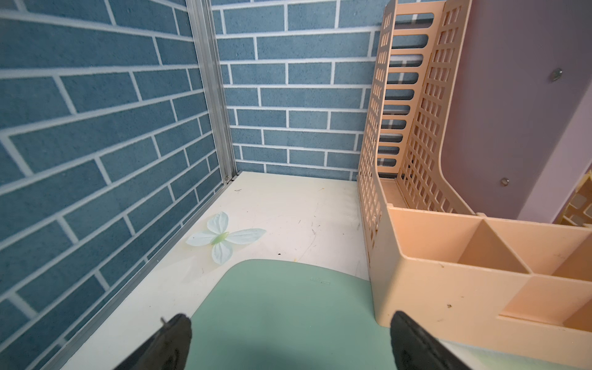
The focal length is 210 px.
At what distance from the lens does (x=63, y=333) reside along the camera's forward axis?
0.239m

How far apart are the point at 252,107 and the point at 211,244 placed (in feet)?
0.987

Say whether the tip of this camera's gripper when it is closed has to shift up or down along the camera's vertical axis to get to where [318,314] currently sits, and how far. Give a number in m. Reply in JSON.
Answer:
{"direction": "down", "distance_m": 0.071}

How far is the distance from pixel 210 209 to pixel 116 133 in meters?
0.174

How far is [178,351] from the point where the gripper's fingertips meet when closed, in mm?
47

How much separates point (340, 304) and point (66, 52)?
1.258 feet

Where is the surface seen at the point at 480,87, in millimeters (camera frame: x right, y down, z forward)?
(224, -114, 246)

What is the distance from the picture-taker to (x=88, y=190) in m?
0.253

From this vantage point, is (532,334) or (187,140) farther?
(187,140)

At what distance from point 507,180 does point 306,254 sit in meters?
0.229

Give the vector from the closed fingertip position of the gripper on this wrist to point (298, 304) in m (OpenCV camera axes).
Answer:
(0.006, 0.066, 0.130)

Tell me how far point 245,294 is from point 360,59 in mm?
404

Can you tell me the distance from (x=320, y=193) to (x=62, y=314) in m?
0.392

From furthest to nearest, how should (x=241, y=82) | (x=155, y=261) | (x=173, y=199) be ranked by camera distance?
(x=241, y=82)
(x=173, y=199)
(x=155, y=261)

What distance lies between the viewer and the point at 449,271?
14.5cm

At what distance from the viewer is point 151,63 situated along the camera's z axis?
31.8cm

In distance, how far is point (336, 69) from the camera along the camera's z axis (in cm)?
39.5

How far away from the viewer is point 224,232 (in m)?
0.333

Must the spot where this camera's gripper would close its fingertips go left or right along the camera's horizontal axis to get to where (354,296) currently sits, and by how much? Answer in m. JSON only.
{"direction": "right", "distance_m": 0.069}

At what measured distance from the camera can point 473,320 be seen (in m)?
0.160

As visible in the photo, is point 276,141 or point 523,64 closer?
point 523,64

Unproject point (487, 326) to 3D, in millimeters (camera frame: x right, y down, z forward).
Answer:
(151, 99, 159)

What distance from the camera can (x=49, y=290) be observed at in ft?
0.747

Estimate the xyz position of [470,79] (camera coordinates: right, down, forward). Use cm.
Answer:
(23.0, -13.3, 26.7)

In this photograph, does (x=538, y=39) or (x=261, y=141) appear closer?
(x=538, y=39)

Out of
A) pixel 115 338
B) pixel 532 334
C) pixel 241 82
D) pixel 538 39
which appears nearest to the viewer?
pixel 532 334

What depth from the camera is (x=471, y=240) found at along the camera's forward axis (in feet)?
0.651
